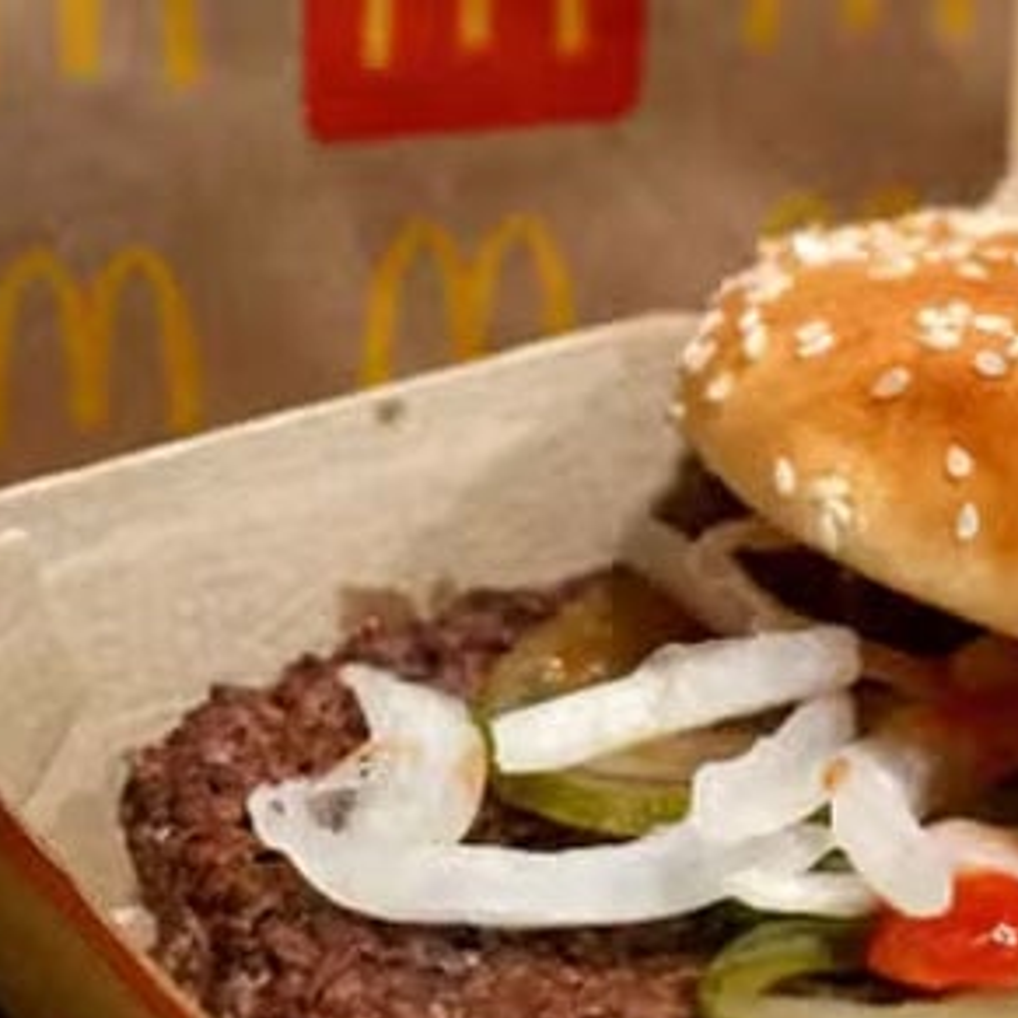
Can you tell how far pixel (320, 690) is from the camera (cm)? Round it.
47
How far away from the viewer does the sliced onion @ (502, 869) sit (cm)? Round it.
43
depth from camera for pixel (68, 292)
I need it in cm. Round it.
52
Which of these two is further from the camera: pixel (627, 239), pixel (295, 760)?
pixel (627, 239)
In three-dimensional space, how far apart are the sliced onion @ (502, 869) and pixel (68, 292) (cm)? Round it.
11
What's the length of the vector from pixel (295, 760) to pixel (627, 239) (cm)? Round it.
11
